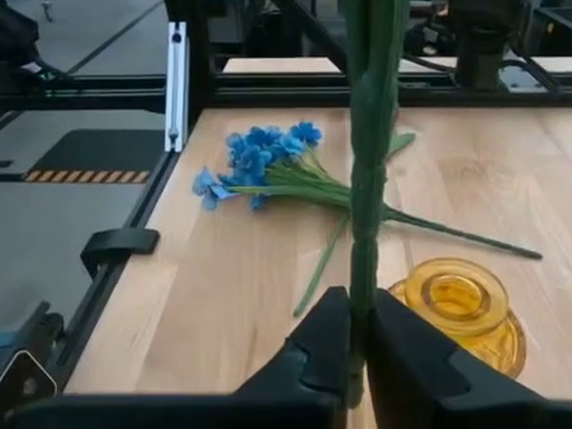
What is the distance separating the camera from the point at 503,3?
0.46 m

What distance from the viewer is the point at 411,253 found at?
1.146 ft

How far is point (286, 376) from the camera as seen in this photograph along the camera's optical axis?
0.202ft

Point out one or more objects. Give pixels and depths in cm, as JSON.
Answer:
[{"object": "yellow vase", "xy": [459, 299], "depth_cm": 18.8}]

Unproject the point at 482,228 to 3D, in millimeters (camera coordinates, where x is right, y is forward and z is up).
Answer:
(171, 369, -12)

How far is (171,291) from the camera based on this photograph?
1.100ft

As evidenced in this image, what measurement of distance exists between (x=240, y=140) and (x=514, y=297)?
267 mm

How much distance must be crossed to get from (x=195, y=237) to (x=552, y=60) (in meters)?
0.62

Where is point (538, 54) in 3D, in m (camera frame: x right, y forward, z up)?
(1.256, 2.090, 0.793)

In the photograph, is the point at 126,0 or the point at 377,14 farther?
the point at 126,0

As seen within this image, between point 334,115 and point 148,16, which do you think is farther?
point 148,16

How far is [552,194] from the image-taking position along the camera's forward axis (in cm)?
40.0

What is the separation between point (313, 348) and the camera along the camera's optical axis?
70mm

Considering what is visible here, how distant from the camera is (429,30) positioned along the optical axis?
1.93 metres

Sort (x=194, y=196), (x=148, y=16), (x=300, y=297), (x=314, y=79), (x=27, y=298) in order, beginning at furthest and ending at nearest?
(x=148, y=16) > (x=27, y=298) > (x=314, y=79) > (x=194, y=196) > (x=300, y=297)

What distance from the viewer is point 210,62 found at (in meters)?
0.56

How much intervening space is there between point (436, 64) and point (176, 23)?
364mm

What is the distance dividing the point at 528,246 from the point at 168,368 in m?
0.29
